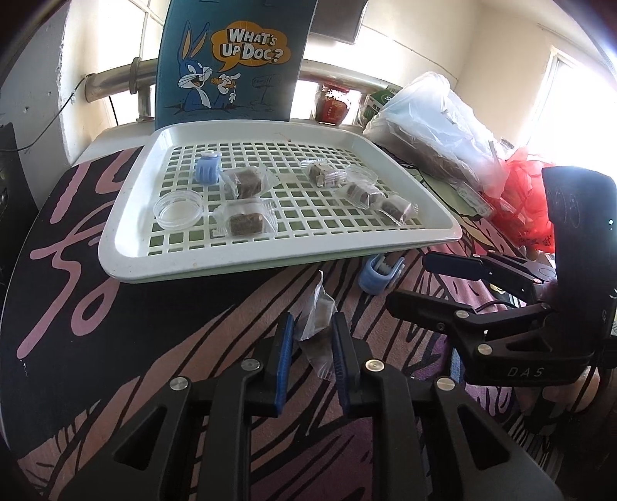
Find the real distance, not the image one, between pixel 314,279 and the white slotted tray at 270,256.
My estimate is 5.4cm.
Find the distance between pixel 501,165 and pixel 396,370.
Around 43.7cm.
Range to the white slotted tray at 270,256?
Looks like 12.7cm.
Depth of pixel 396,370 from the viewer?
7.3cm from the camera.
